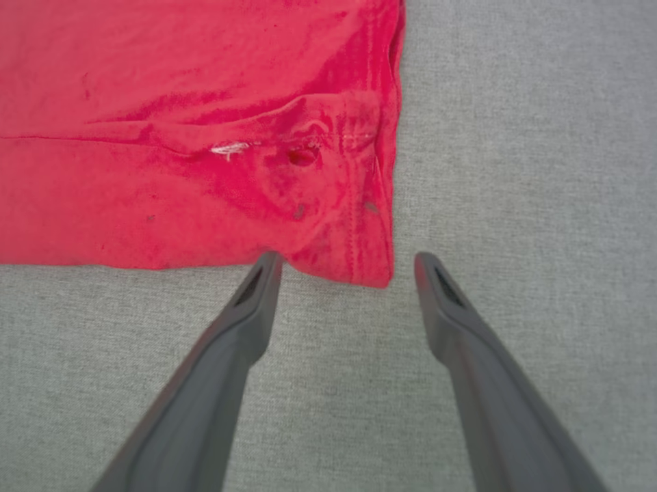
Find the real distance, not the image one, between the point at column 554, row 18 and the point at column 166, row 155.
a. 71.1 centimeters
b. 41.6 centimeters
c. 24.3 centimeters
c
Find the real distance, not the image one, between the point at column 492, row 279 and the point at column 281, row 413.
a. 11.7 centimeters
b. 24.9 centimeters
a
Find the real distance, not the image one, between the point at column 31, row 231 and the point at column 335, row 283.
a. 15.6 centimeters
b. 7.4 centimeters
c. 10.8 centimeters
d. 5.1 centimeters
a
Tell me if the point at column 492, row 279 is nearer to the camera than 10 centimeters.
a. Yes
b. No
b
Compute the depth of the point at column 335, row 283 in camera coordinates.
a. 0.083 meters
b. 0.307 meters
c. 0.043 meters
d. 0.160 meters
d
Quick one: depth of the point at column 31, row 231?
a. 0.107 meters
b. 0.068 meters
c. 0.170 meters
c
